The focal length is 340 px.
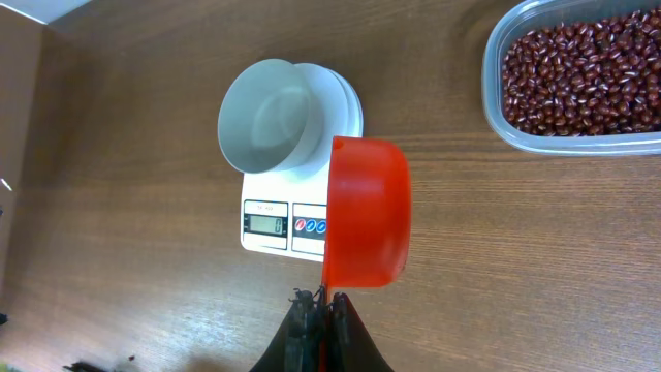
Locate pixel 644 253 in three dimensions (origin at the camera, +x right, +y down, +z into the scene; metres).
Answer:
(0.239, 0.051, 0.250)

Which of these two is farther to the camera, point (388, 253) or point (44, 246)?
point (44, 246)

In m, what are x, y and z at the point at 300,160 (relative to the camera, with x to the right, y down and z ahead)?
(-0.028, -0.025, 0.340)

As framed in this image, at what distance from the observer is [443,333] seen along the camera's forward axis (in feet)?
1.016

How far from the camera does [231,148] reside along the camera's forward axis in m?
0.367

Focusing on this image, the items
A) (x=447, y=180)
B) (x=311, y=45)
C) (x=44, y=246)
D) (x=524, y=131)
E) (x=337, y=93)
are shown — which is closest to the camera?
(x=524, y=131)

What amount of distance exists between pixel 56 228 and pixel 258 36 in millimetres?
595

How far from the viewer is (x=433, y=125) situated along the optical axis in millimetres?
340

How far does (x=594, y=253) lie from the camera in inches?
10.40

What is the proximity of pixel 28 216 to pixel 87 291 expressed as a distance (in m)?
0.316

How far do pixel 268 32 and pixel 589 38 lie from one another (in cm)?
37.2

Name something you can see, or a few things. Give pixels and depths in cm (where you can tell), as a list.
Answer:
- scoop [367,211]: 9.5 cm
- scale [271,221]: 39.9 cm
- clear plastic tub [496,103]
- beans [584,72]: 24.1 cm

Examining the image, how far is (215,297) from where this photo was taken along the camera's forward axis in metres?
0.451

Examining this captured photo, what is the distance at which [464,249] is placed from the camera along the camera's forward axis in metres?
0.310

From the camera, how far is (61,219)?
68.6 cm

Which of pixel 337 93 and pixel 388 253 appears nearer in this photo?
pixel 388 253

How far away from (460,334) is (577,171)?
17.3cm

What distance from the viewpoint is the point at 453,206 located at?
1.050 feet
